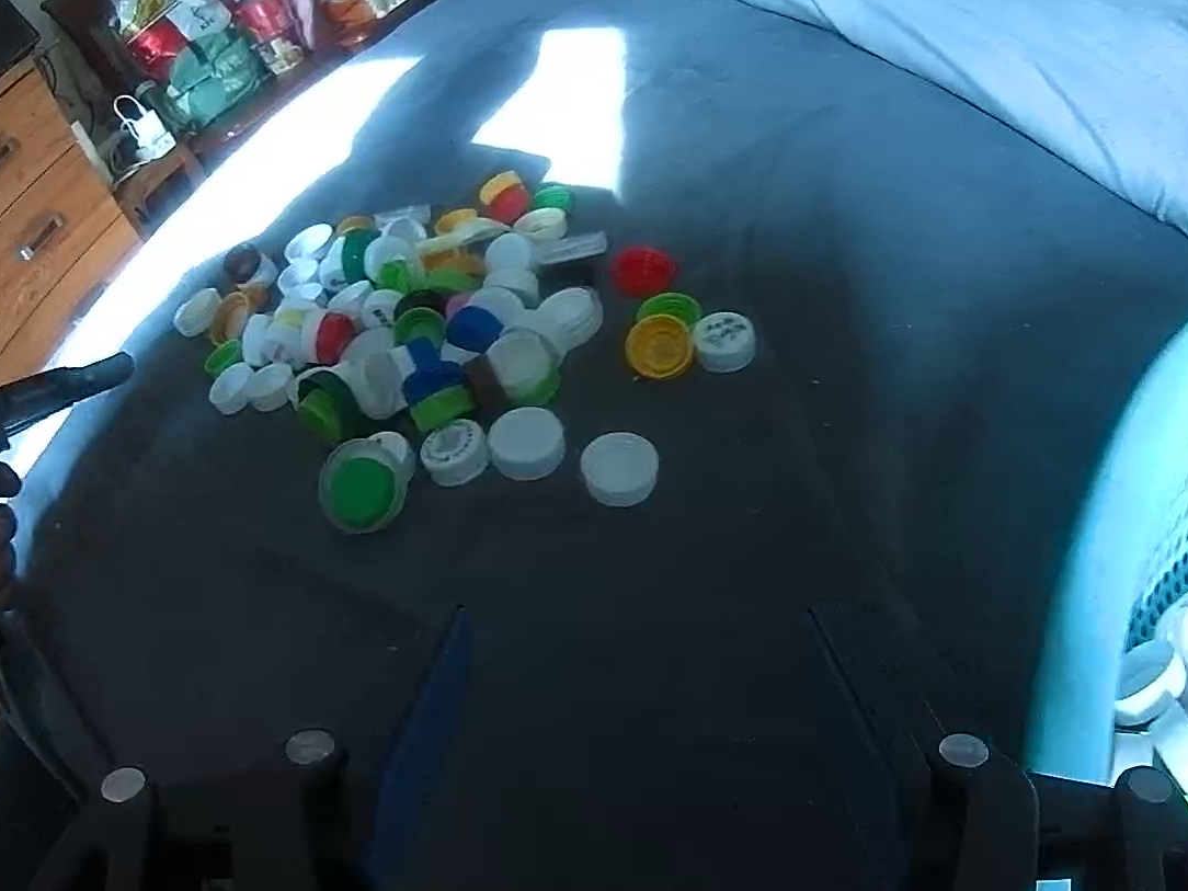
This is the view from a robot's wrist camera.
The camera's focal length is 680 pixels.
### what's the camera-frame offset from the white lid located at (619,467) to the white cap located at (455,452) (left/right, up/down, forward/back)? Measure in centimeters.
Left by 6.9 cm, up by 0.6 cm, forward by 1.0 cm

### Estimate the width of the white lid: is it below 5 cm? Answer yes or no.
Yes

